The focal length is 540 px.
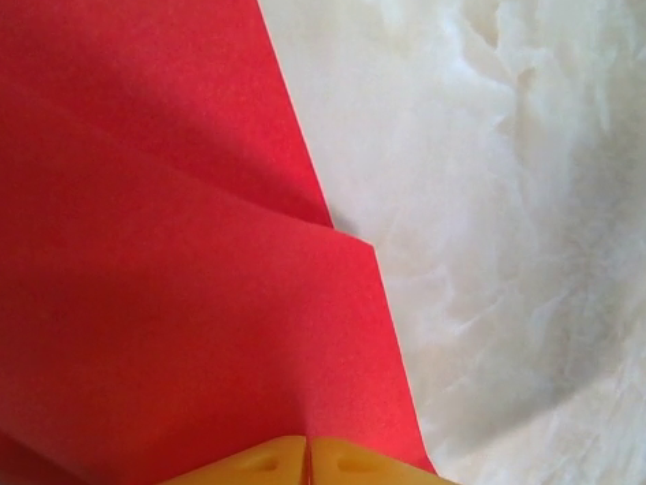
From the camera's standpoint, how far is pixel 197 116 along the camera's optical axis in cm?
7.0

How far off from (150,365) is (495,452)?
0.365 ft

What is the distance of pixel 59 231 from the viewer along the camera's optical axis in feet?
0.20

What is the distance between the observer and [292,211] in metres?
0.08

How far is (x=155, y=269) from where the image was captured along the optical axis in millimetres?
69

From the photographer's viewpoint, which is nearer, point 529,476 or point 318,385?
point 318,385

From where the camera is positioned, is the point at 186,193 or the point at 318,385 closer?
the point at 186,193

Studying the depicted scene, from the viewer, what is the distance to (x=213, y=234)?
2.91 inches

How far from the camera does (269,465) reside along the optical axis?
79 mm

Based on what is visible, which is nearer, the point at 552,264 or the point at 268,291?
the point at 268,291

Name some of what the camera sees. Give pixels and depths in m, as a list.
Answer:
- red paper (123,206): 0.065 m

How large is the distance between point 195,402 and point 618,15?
156mm

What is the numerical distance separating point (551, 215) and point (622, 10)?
0.210ft

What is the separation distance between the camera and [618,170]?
17.4 centimetres

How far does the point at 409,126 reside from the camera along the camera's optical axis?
0.331ft

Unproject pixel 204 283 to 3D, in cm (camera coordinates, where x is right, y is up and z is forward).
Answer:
(-1.7, -0.6, 7.4)

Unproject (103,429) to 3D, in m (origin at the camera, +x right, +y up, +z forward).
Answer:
(-0.028, -0.024, 0.067)

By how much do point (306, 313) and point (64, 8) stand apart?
0.176ft
